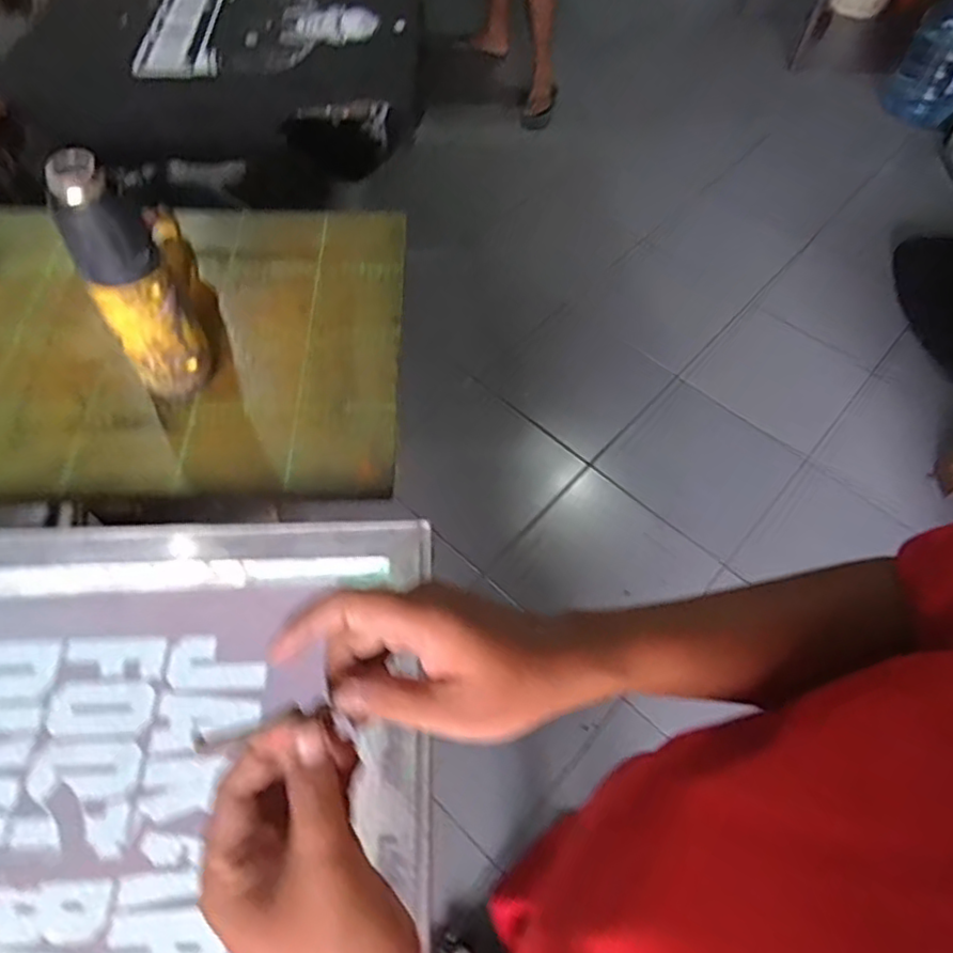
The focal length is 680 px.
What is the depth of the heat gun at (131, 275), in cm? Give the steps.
Edges: (75, 147), (198, 391)
Actual size ≈ 25.9 cm
Apparent size = sqrt((198 - 75)^2 + (391 - 147)^2) = 273 px
Depth = focal length * actual size / apparent size = 680 * 25.9 / 273 = 64.5 cm
